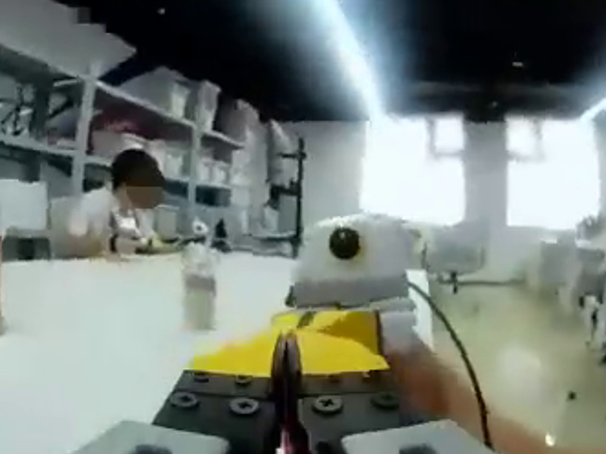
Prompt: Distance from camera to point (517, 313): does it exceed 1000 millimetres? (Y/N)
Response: Y

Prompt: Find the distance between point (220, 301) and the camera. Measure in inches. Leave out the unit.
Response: 40.3

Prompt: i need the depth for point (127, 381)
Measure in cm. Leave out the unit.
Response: 47.0

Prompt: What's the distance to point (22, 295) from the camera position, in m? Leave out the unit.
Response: 0.700

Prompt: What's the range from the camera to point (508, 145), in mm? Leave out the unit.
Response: 4582

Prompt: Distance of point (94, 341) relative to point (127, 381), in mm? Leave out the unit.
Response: 159

